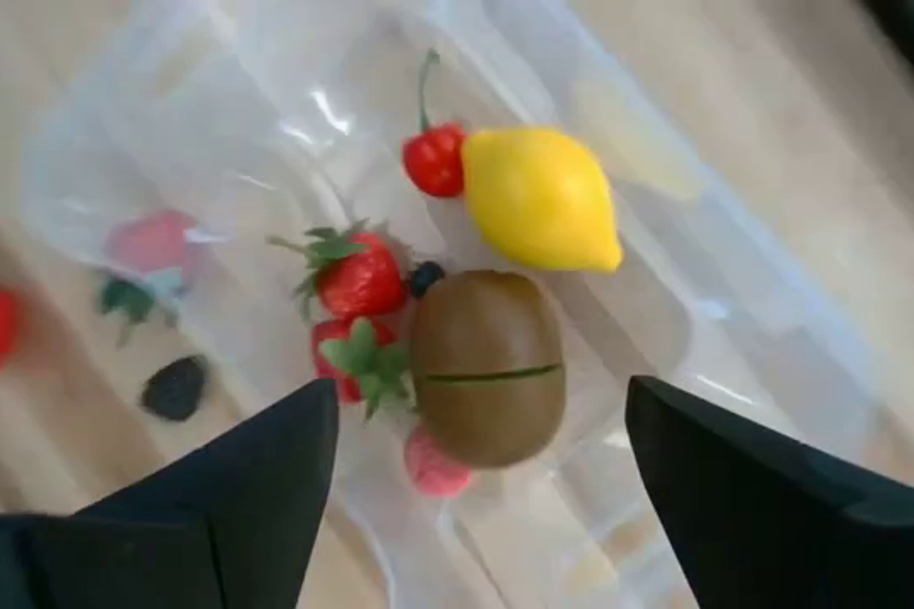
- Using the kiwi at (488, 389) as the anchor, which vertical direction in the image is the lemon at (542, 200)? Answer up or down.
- Up.
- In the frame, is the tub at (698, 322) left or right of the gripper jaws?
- Right.
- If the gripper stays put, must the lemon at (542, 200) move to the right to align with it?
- Nope.
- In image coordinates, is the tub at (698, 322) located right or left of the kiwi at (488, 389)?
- Right.
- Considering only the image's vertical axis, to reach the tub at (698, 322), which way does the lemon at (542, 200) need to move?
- Down.
